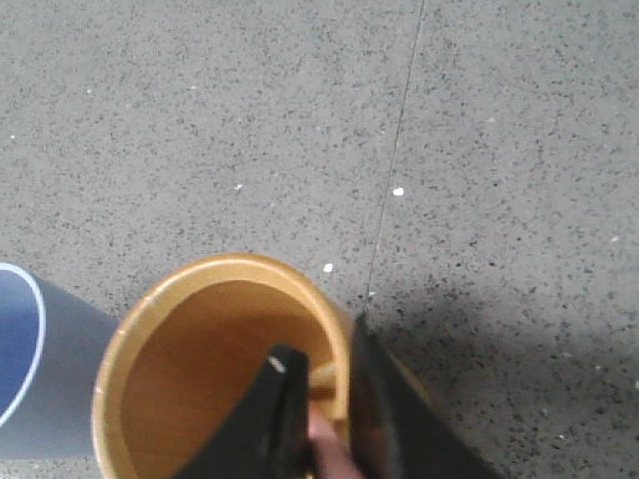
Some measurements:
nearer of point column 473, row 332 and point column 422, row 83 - point column 473, row 332
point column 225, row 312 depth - 8.5 in
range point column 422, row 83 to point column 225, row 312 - 7.9 in
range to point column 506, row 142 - 12.5 in
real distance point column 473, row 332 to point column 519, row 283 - 1.2 in
